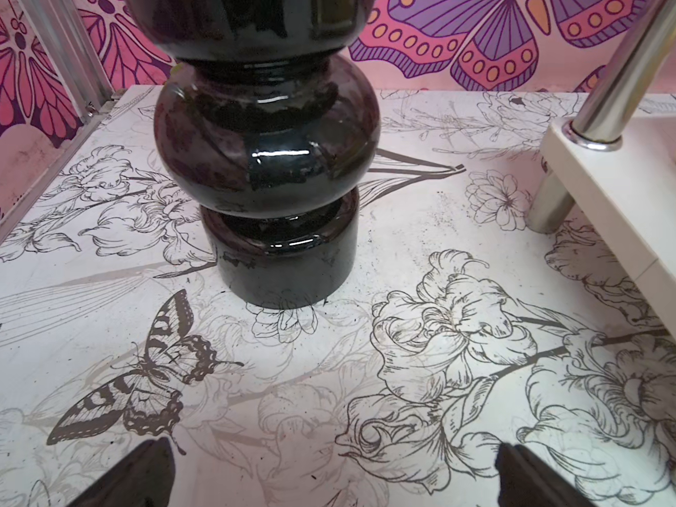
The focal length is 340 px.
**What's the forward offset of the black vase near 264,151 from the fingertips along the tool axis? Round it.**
Approx. 7 centimetres.

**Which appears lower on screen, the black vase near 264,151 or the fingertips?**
The fingertips.

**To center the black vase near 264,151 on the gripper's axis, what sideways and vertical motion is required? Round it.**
3 centimetres to the left, 7 centimetres up.

